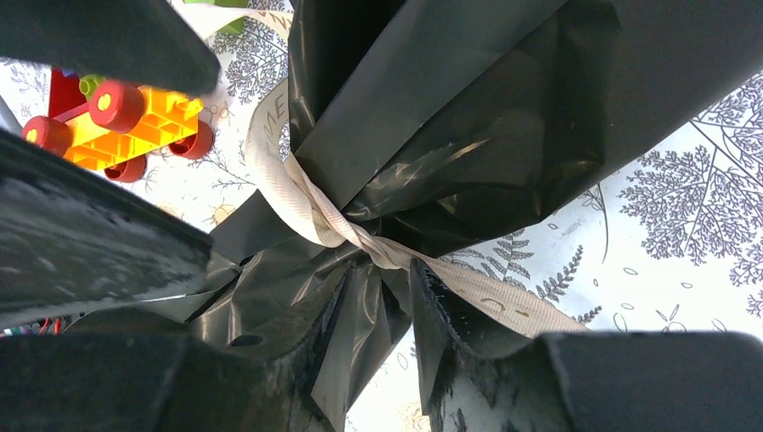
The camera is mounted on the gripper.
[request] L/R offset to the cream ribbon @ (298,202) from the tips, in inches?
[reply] Left: 1.1 in.
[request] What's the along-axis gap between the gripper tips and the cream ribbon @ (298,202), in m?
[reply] 0.009 m.
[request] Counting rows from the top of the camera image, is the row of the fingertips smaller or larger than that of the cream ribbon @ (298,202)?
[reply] Larger.
